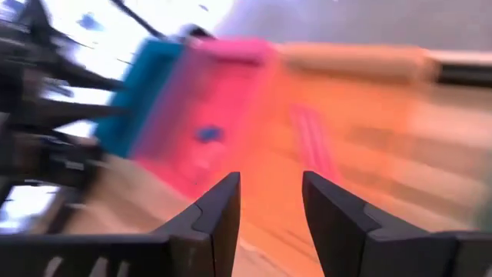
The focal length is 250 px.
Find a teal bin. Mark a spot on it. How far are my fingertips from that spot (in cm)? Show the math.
Where the fingertips would meet: pixel (274, 181), depth ≈ 10.9 cm
Teal bin: pixel (118, 129), depth ≈ 61.2 cm
Ahead = object depth - fingertip depth = 61.2 - 10.9 = 50.3 cm
Right of the fingertips ≈ -33.7 cm
Down from the fingertips ≈ -4.3 cm
Total distance = √(ahead² + right² + down²) = √(50.3² + (-33.7)² + (-4.3)²) = 60.7 cm
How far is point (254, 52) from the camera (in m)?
0.404
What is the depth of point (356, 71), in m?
0.331
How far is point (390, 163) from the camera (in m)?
0.284
